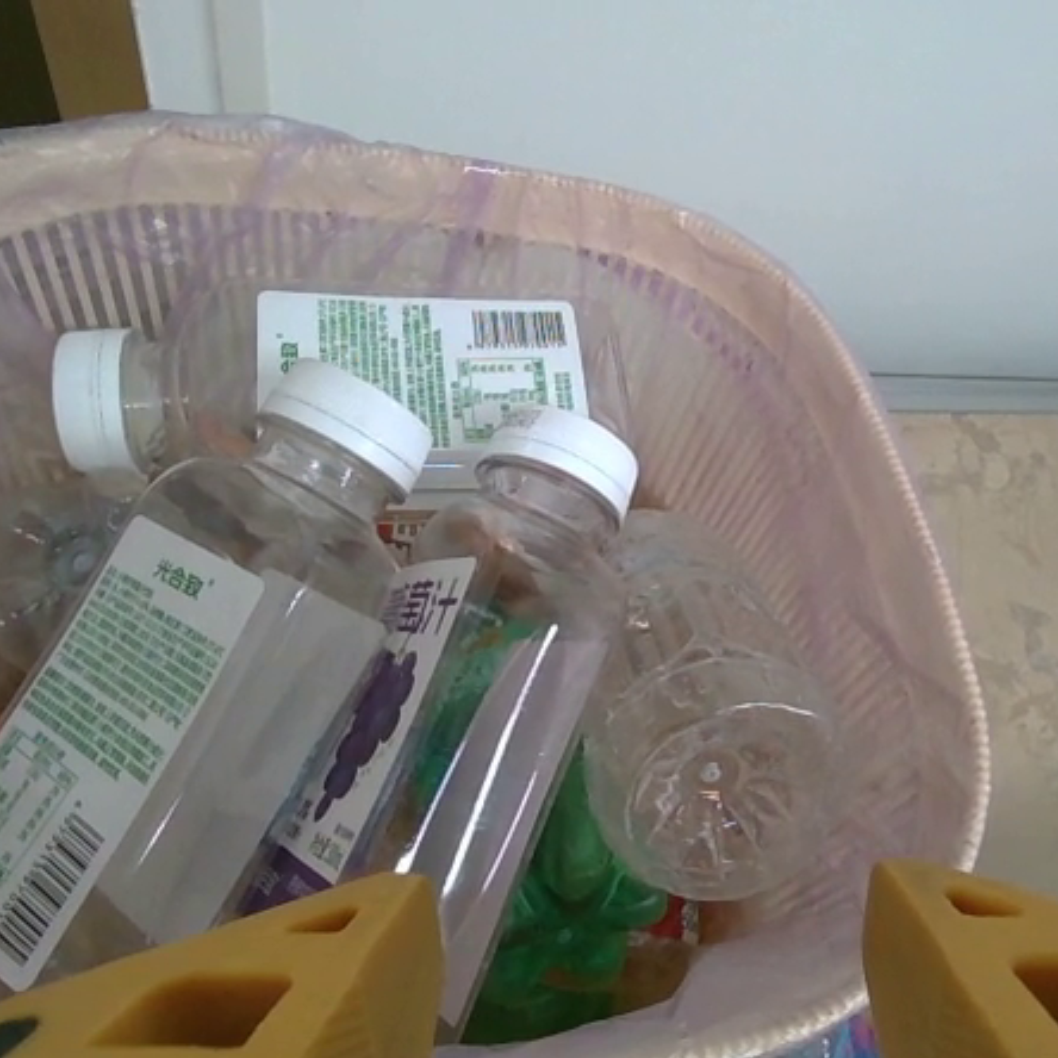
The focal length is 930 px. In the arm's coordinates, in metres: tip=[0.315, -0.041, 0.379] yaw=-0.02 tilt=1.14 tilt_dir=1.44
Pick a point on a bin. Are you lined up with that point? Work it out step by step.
Bin: pixel (932, 692)
Spot straight below the gripper: (537, 1042)
Error right in the image: about 0.086 m
Error up in the image: about 0.079 m
Image right, in the arm's axes = (cos(yaw), sin(yaw)) = (cos(-0.02), sin(-0.02)) = (1.000, -0.020)
Image up, in the arm's axes = (-sin(yaw), cos(yaw)) = (0.020, 1.000)
Move = error right * image right + error up * image up = 0.086 * (1.000, -0.020) + 0.079 * (0.020, 1.000) = (0.088, 0.077) m
Goal = tip + move = (0.315, -0.041) + (0.088, 0.077) = (0.403, 0.036) m
Distance to move = sqrt(0.088^2 + 0.077^2) = 0.117 m
Lined up (within 0.02 m)? 0.117 >= 0.02, so no
